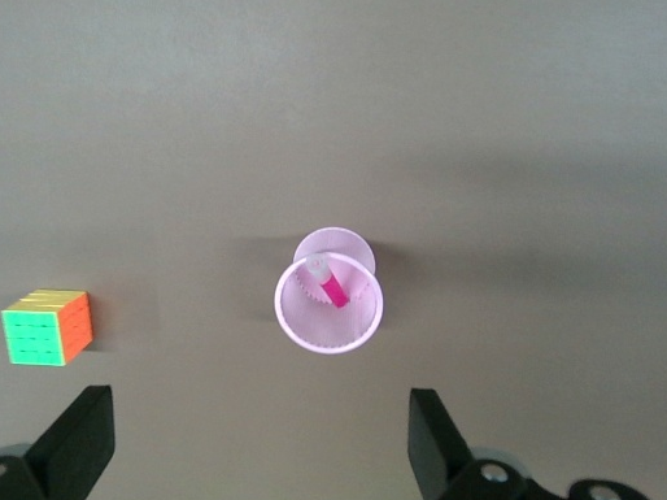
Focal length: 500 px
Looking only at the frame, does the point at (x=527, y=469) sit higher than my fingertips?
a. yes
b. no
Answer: b
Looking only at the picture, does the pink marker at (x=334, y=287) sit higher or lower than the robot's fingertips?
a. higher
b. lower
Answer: a
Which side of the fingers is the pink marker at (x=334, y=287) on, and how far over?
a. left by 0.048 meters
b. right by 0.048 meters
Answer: b
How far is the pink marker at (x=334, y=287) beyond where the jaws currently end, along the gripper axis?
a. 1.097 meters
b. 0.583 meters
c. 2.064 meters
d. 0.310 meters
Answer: d
